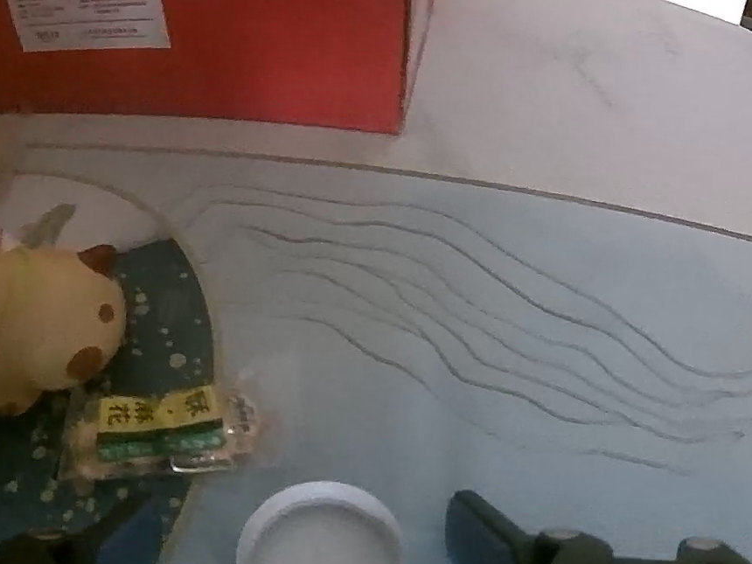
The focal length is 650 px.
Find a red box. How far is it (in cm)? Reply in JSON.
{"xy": [162, 17], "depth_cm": 24.3}
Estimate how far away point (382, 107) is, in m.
0.26
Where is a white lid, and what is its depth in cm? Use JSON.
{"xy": [319, 560], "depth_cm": 14.3}
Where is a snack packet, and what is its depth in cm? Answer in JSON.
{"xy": [162, 428], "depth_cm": 16.6}
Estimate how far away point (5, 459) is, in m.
0.18
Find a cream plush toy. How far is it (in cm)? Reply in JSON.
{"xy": [4, 341], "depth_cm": 16.4}
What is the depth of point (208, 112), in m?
0.28
